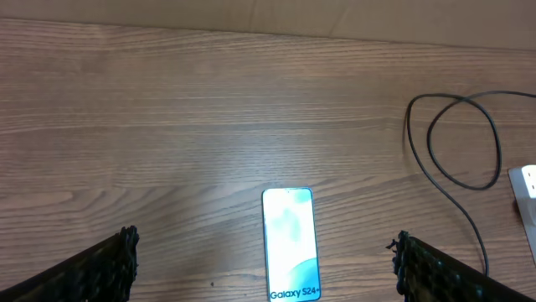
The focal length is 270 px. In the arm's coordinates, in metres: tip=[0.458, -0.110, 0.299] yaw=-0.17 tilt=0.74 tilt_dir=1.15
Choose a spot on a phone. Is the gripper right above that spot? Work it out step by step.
Phone: at (293, 271)
Where the gripper would land: (220, 228)
Offset right in the image ≈ 0.103 m
Offset up in the image ≈ -0.057 m
Image right, in the arm's axes = (cos(yaw), sin(yaw)) = (cos(-0.17), sin(-0.17)) = (0.986, -0.169)
Image up, in the arm's axes = (-sin(yaw), cos(yaw)) = (0.169, 0.986)
Move = offset right × image right + offset up × image up = 0.103 × (0.986, -0.169) + (-0.057) × (0.169, 0.986) = (0.092, -0.074) m
Target = tip + move = (0.458, -0.110) + (0.092, -0.074) = (0.550, -0.184) m
Length of the move = √(0.092² + (-0.074)²) = 0.118 m
Lined up (within 0.02 m)? 0.118 ≥ 0.02, so no
